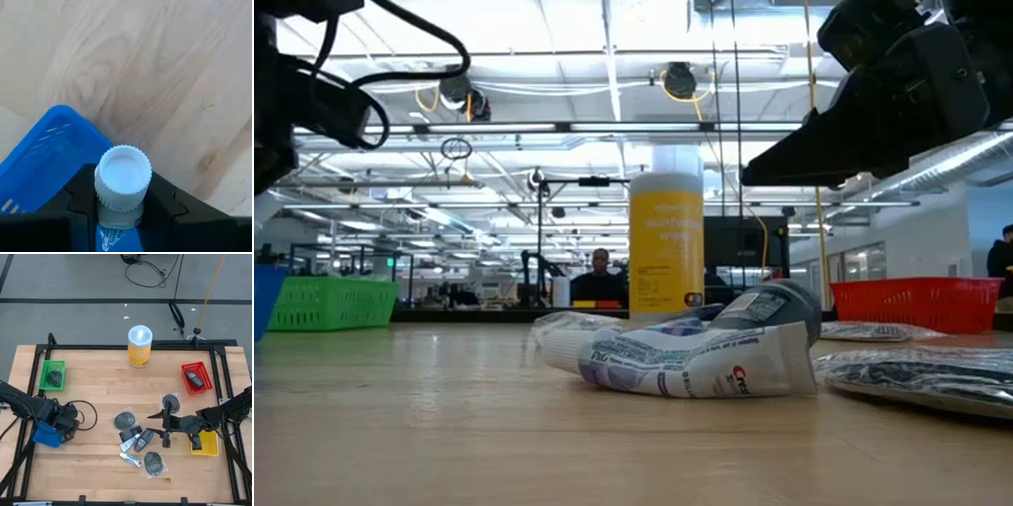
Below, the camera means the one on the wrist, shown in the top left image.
Input: Does pixel 227,85 lie beyond 40 cm of the camera?
A) Yes
B) No
Output: B)
Input: Find the distance between the blue bin at 36,168 and the camera.
A) 17.4 cm
B) 35.0 cm
Output: A)
Input: Work out how far pixel 212,210 is from the camera's viewpoint.
A) 6.6 cm
B) 4.0 cm
C) 11.0 cm
D) 18.3 cm
Output: A)
Input: Work out how far the blue bin at 36,168 is from the white-capped tube at 122,183.
A) 6.0 cm
B) 12.7 cm
Output: B)
Input: Tell me the distance from the viewpoint to the white-capped tube at 122,183.
A) 3.2 cm
B) 6.9 cm
C) 1.5 cm
Output: B)
Input: From the camera, how far is pixel 162,141?
A) 18.0 cm
B) 12.7 cm
Output: A)
Input: What depth does the camera see pixel 52,143 at?
A) 9.4 cm
B) 16.8 cm
Output: B)
Input: What's the camera depth reading for pixel 144,102?
A) 17.2 cm
B) 10.3 cm
Output: A)
